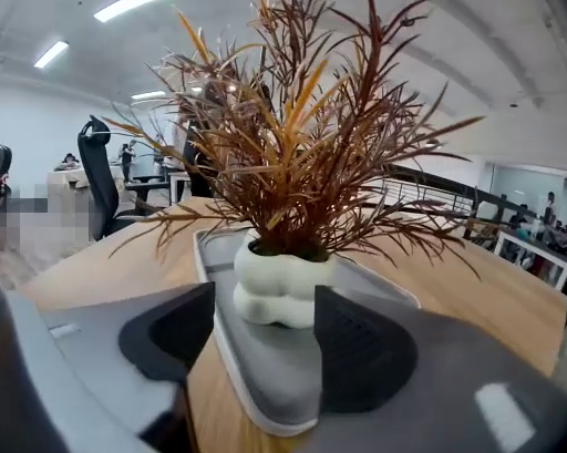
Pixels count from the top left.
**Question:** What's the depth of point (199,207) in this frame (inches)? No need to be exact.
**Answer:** 20in.

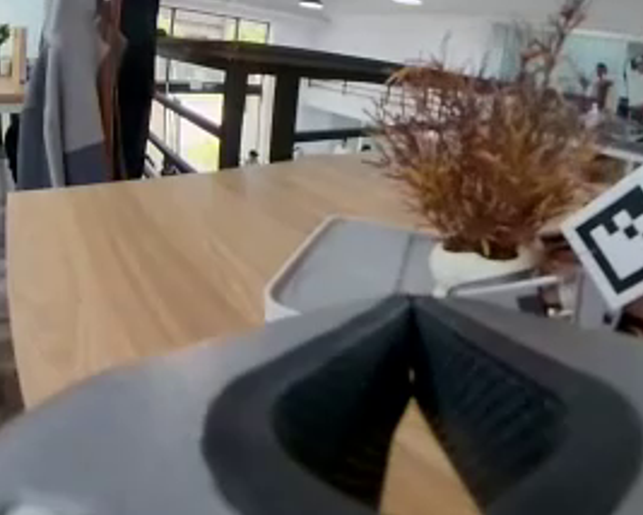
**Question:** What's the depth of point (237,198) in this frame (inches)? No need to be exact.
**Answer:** 23in.

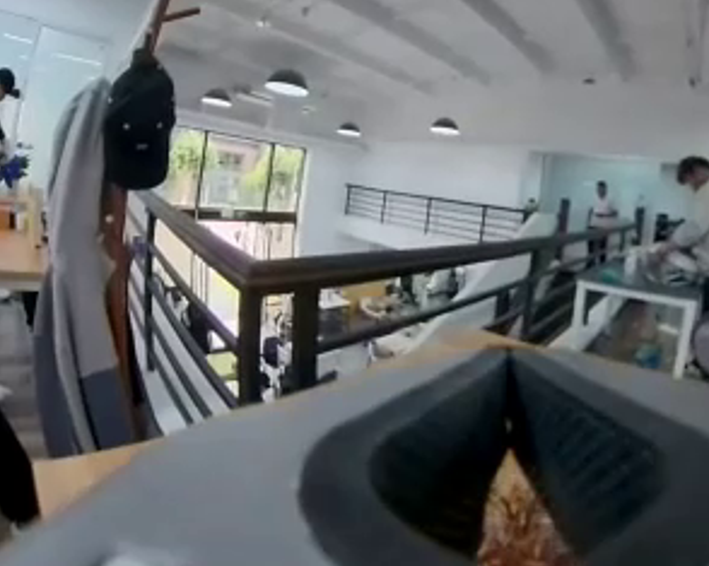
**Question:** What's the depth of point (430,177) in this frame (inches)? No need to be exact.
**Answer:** 222in.

